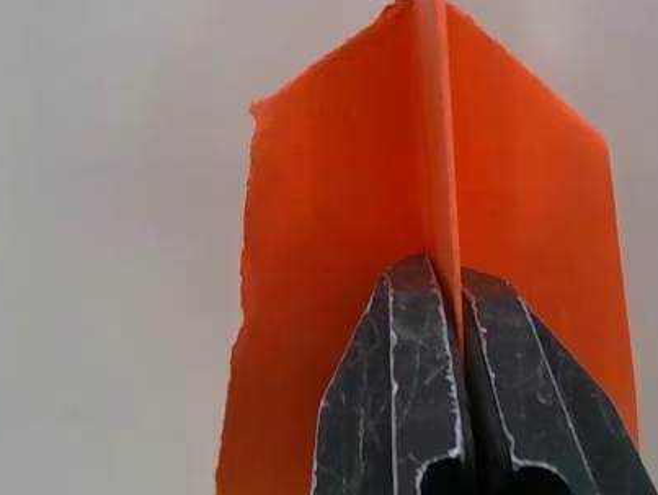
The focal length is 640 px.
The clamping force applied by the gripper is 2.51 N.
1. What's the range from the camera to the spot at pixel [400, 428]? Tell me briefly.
The camera is 0.062m from the spot at pixel [400, 428].
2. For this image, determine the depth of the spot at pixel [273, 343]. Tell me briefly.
Looks like 0.106m.
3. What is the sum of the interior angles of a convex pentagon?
540 degrees
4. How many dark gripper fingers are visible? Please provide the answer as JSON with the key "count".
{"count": 2}
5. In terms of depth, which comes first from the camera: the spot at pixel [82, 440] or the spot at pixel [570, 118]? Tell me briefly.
That's the spot at pixel [570, 118].
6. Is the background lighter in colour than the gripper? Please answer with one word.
Yes
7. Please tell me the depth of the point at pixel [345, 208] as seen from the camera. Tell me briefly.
The camera is 0.108m from the point at pixel [345, 208].
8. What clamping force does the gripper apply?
The gripper applies a clamping force of 2.51 N.
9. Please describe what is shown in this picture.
A dark, scuffed gripper is pinching the raised fold of a thin orange sheet against a plain, pale background.
